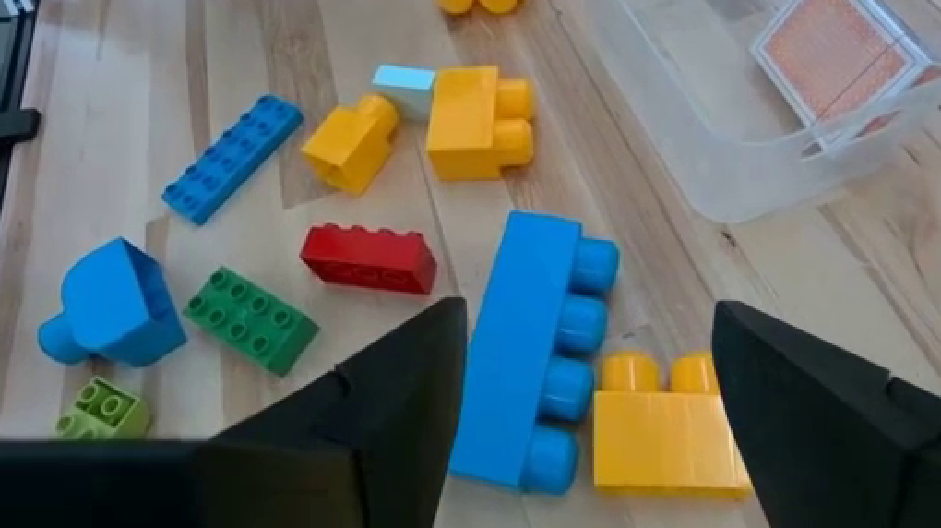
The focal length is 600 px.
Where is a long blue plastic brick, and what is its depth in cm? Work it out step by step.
Pixel: (250, 141)
Endpoints: (177, 212), (287, 102)
Size in pixels = √((287 - 177)² + (212 - 102)²) = 156 px
Real size ≈ 9.6 cm
Distance = focal length × real size / size in pixels = 600 × 9.6 / 156 = 36.9 cm
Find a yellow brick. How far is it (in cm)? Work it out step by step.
Pixel: (347, 146)
Endpoints: (323, 180), (388, 104)
Size in pixels = √((388 - 323)² + (180 - 104)²) = 100 px
Real size ≈ 6.0 cm
Distance = focal length × real size / size in pixels = 600 × 6.0 / 100 = 36.0 cm
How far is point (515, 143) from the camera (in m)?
0.342
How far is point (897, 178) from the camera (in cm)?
32.9
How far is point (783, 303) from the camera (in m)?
0.300
